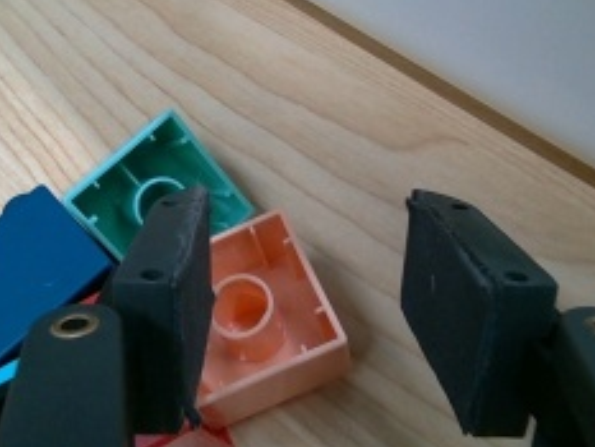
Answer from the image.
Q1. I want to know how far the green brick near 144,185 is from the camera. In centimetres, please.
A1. It's roughly 11.8 centimetres from the lens.

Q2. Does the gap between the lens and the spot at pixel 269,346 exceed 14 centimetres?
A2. No.

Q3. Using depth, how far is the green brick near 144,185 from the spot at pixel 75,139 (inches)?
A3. I'd say 2.4 inches.

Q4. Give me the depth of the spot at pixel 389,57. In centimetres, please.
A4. The spot at pixel 389,57 sits about 16.3 centimetres away.

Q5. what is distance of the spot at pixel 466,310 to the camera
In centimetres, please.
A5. Somewhere near 7.8 centimetres.

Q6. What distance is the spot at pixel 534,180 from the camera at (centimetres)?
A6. 13.7 centimetres.

